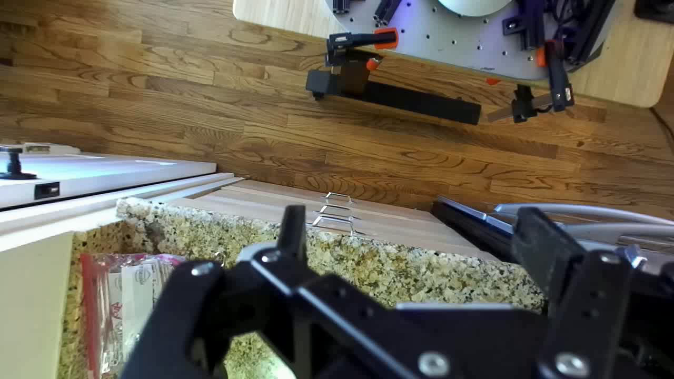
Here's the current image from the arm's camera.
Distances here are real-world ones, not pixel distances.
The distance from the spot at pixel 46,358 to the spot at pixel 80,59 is 5.1 ft.
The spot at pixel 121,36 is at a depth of 5.5 ft.
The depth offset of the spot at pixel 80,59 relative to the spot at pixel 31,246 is 3.9 ft.
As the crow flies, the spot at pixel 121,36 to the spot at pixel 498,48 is 5.4 ft.
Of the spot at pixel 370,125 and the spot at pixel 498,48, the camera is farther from the spot at pixel 370,125.
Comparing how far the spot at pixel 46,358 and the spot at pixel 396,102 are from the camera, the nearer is the spot at pixel 46,358.
